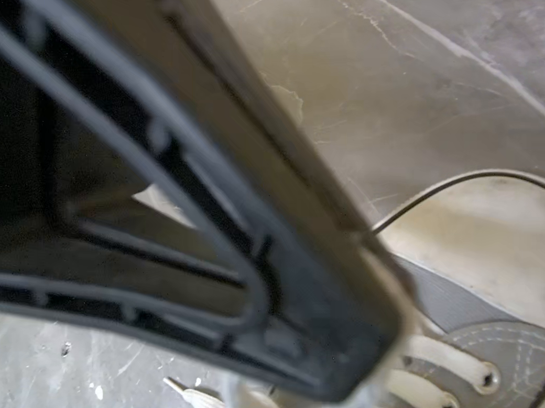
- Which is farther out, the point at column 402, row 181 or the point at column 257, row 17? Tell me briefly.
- The point at column 257, row 17 lies farther out.
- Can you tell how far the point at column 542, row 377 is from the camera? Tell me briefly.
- It's about 118 millimeters away.
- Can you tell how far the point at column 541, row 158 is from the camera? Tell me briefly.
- The point at column 541, row 158 sits about 199 millimeters away.
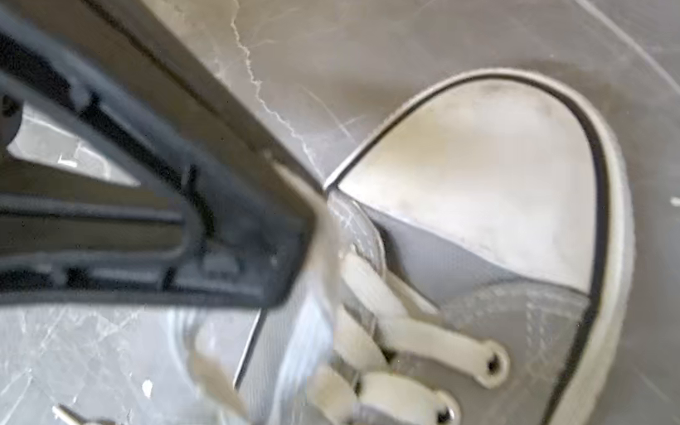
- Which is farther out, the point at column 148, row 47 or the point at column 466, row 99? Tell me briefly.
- The point at column 466, row 99 lies farther out.
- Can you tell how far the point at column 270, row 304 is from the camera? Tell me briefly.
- It's about 74 millimeters away.
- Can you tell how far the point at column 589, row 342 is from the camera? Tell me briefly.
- The point at column 589, row 342 sits about 152 millimeters away.
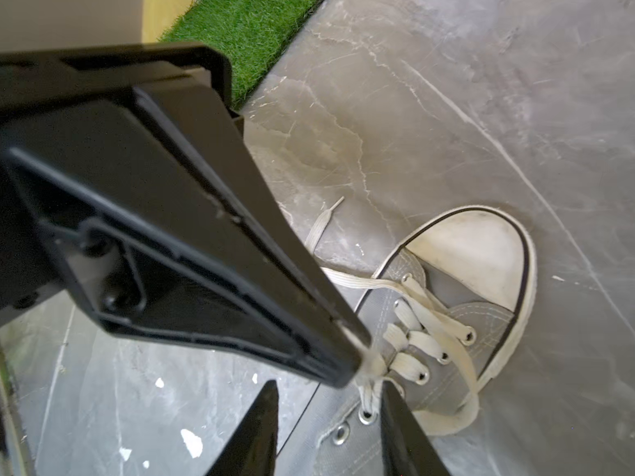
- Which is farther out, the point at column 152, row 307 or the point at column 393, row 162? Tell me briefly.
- The point at column 393, row 162 lies farther out.
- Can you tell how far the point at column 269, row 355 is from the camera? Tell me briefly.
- It's about 80 millimeters away.
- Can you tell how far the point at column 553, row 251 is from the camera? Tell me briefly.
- The point at column 553, row 251 sits about 186 millimeters away.
